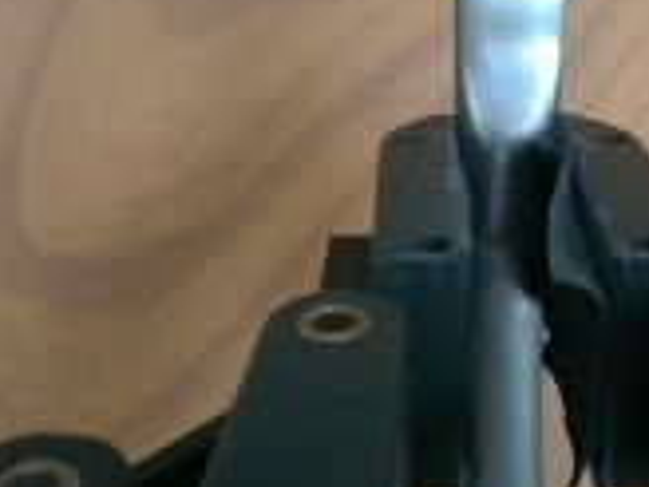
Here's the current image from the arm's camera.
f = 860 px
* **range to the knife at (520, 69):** 9.3 centimeters
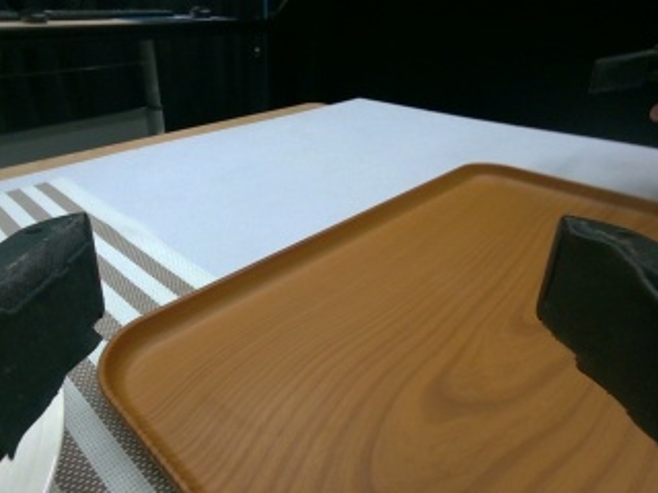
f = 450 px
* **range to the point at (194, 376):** 18.4 centimeters
